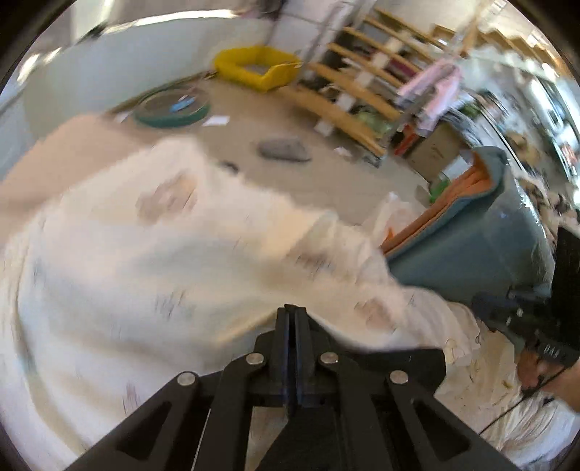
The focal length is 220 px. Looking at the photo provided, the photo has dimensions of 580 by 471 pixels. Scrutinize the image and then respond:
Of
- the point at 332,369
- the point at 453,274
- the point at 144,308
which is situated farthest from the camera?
the point at 453,274

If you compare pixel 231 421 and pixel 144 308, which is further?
pixel 144 308

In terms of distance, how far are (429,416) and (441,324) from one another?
0.223m

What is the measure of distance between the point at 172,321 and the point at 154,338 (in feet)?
0.063

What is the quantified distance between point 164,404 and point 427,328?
25.8 cm

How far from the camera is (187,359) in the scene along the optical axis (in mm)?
126

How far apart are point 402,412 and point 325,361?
0.114 ft

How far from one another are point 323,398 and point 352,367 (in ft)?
0.050

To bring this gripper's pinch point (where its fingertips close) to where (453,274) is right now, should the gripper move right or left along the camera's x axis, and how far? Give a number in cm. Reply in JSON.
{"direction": "right", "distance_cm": 20.0}

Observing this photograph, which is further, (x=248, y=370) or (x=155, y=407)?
(x=248, y=370)

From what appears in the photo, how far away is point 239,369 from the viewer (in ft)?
0.233

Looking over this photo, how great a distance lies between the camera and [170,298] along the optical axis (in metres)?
0.135

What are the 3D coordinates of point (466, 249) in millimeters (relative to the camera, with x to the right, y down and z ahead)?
(186, 0, 182)

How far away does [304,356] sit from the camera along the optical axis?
3.08 inches

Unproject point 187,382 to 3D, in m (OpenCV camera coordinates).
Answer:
(-0.035, 0.045, 0.060)

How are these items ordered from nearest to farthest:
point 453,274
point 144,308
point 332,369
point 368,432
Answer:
1. point 368,432
2. point 332,369
3. point 144,308
4. point 453,274

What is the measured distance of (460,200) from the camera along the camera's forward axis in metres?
0.159

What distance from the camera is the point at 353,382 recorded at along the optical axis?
0.202ft

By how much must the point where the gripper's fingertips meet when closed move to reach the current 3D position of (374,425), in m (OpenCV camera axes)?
(0.023, 0.013, -0.088)

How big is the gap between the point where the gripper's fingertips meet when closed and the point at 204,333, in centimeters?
6.1

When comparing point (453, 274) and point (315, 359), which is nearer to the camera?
point (315, 359)

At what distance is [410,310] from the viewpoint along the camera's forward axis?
0.210m

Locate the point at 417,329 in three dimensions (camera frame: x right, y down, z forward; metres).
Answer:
(0.141, 0.089, 0.206)

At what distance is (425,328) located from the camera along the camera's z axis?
0.208m

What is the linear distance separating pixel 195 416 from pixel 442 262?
26.3 cm

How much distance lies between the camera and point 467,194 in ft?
0.499
